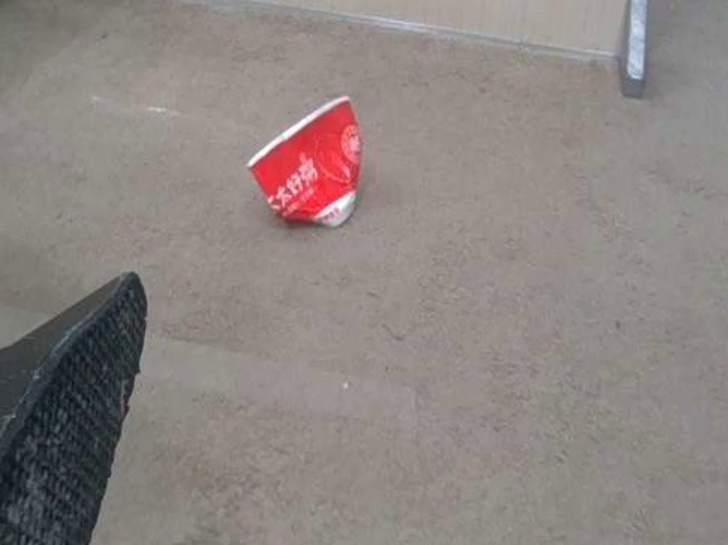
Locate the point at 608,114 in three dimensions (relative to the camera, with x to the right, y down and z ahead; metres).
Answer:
(0.373, -0.181, 1.114)

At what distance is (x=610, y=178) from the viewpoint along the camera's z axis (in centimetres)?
96.3

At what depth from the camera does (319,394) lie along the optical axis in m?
0.634

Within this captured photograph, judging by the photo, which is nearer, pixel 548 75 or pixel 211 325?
pixel 211 325

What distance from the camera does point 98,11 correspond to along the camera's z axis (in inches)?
54.59

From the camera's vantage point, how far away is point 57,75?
45.63 inches

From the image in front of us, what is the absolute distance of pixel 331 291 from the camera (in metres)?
0.749

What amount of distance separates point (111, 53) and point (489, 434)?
89.8 cm

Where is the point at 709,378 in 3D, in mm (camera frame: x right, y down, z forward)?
(321, 73, 676)

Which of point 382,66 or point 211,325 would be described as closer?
point 211,325

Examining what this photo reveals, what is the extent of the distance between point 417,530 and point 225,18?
3.437ft

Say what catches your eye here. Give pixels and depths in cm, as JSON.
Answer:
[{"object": "red-and-white carton", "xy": [312, 168], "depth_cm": 89.3}]

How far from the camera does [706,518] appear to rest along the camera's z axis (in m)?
0.549

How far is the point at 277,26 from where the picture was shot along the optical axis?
4.551ft

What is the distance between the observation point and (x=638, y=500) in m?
0.561

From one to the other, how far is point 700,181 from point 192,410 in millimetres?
710

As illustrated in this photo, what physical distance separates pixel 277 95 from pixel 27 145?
1.171 feet

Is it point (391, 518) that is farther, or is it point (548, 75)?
point (548, 75)
